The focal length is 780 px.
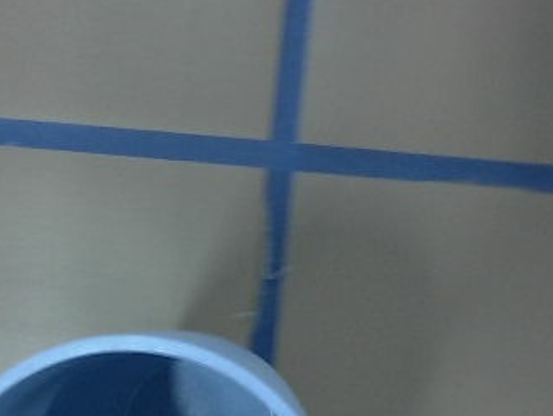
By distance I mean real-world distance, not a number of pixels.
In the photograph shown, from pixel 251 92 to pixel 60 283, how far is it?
0.316 feet

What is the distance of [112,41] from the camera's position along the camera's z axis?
28.1 centimetres

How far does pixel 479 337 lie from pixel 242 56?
0.130m

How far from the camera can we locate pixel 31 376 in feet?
0.510

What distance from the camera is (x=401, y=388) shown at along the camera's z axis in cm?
27.6

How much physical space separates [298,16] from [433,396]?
0.143 meters

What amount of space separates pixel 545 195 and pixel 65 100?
0.173 m

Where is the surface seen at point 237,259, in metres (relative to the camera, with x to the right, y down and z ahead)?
(-0.014, 0.018, 0.278)

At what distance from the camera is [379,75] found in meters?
0.280

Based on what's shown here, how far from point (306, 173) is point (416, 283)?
5.5cm

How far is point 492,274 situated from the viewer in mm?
277

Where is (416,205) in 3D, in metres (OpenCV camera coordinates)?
(0.050, -0.001, 0.278)

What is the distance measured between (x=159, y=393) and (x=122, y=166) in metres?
0.084

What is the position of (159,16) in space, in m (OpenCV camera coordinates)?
(-0.042, -0.068, 0.281)

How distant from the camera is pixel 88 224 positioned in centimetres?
27.9

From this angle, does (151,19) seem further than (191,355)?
Yes

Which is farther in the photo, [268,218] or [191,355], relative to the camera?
[268,218]

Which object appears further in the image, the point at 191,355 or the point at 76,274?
the point at 76,274

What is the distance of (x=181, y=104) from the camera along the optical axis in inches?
11.02

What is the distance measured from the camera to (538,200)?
278 millimetres

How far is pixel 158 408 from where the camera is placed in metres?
0.240
